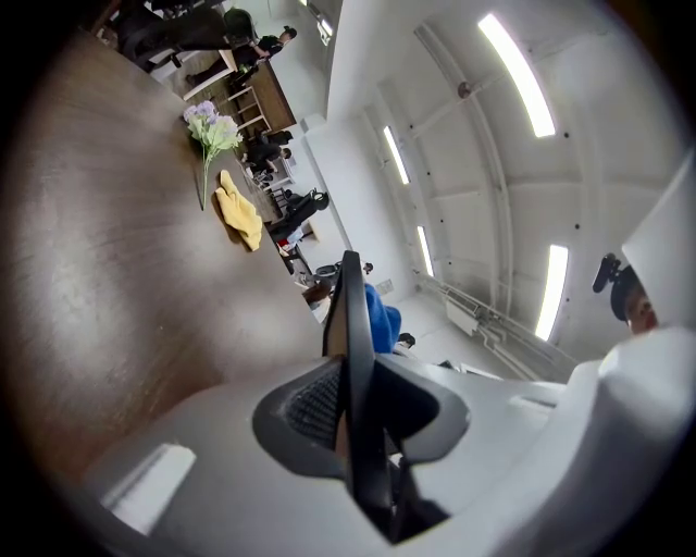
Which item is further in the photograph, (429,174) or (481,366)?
(429,174)

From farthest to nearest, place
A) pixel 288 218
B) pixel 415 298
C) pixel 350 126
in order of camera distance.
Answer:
pixel 415 298 → pixel 350 126 → pixel 288 218

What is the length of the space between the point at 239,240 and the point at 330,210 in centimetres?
396.3

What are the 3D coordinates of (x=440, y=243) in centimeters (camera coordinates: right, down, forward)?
(208.7, -77.6, 353.5)

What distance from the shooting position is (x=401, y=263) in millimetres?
4835

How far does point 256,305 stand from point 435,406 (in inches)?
14.95

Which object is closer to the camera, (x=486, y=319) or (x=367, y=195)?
(x=486, y=319)

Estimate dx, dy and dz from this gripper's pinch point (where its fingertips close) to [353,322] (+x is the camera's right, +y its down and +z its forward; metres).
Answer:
(-0.007, -0.022, -0.002)

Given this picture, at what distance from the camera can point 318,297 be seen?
2.300m

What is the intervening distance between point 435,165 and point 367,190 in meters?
1.834

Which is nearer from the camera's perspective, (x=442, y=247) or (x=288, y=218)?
(x=288, y=218)

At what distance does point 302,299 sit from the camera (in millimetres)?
698

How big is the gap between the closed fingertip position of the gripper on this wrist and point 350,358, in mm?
17

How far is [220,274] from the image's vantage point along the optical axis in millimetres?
256

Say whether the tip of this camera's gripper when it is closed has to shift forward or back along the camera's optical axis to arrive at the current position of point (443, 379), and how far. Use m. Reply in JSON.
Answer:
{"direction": "back", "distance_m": 0.046}

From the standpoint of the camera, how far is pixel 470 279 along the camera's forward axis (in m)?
3.146

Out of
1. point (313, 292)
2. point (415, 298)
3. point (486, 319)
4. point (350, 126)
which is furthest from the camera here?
point (415, 298)

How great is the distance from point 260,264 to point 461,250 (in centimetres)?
376.6

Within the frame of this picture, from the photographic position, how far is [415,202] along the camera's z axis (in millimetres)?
3513

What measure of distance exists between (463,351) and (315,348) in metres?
3.497

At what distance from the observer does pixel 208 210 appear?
0.268 m

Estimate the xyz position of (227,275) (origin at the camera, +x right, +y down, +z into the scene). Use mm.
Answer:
(-246, -1, 278)

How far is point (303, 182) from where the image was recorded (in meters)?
3.662

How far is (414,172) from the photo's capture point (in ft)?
9.825

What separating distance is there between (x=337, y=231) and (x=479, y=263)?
3.356 metres

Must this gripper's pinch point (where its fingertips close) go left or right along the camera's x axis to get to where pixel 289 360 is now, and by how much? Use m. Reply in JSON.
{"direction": "left", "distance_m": 0.163}

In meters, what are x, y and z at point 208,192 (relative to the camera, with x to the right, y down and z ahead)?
(-0.331, -0.194, 0.279)
